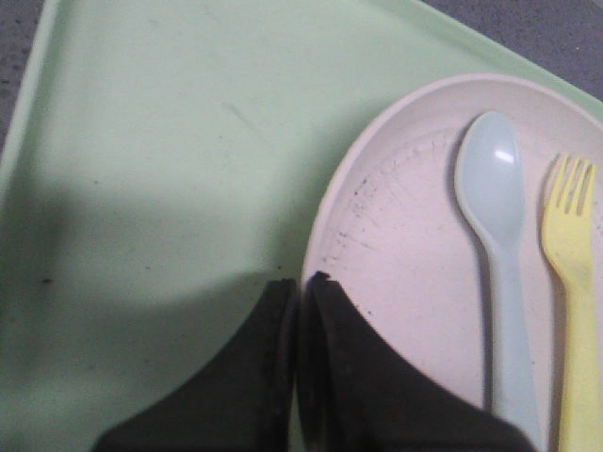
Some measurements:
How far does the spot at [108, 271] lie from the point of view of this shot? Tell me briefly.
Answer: 12.0 cm or so.
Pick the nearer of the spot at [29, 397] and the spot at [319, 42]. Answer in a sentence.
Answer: The spot at [29, 397] sits closer.
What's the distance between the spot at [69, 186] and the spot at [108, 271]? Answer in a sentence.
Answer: They're about 2.4 cm apart.
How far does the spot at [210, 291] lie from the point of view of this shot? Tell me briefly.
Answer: Somewhere near 13.2 cm.
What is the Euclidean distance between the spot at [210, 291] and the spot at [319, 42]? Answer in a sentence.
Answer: It's about 11.4 cm.
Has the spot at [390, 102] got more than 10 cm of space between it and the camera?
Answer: Yes
